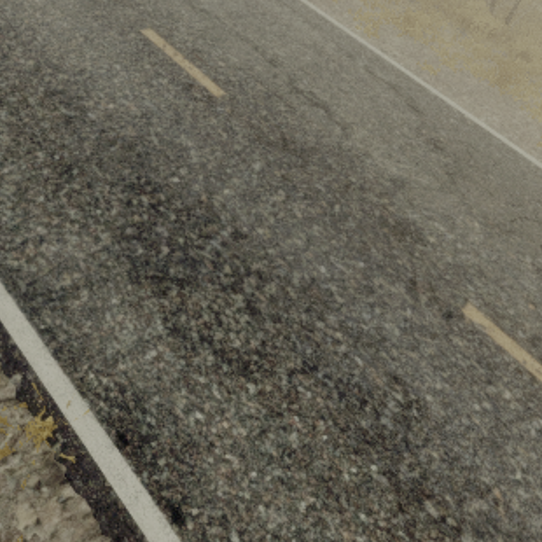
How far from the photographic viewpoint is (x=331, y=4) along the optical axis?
10.5 meters

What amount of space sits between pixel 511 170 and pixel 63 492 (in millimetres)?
6896

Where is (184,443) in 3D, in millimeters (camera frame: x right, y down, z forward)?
(-664, 1294, 4543)

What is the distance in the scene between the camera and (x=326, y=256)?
596 centimetres

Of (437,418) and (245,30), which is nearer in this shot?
(437,418)

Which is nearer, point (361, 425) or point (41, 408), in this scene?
point (41, 408)

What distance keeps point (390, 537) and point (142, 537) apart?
181 centimetres

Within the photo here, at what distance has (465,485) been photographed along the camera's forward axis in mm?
4792

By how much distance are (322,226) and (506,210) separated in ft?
8.96

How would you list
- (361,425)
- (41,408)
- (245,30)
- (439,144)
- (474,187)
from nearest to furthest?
(41,408), (361,425), (474,187), (439,144), (245,30)

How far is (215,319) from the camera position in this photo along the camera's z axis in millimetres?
5230

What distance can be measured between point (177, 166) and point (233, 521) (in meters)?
3.67

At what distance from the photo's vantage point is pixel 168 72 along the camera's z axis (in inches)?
289

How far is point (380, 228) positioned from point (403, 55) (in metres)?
5.08

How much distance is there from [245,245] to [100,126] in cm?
232

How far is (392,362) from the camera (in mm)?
5341

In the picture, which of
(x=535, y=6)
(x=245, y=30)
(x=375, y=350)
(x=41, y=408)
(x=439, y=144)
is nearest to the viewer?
(x=41, y=408)

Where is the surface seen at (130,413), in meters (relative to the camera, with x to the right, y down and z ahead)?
(-1.10, 1.08, 4.60)

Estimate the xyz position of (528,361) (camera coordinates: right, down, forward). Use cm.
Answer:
(259, 86, 572)

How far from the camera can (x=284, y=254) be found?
585cm

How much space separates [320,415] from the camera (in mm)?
4893

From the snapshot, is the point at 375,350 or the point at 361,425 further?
the point at 375,350

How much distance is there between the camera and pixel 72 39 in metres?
7.33
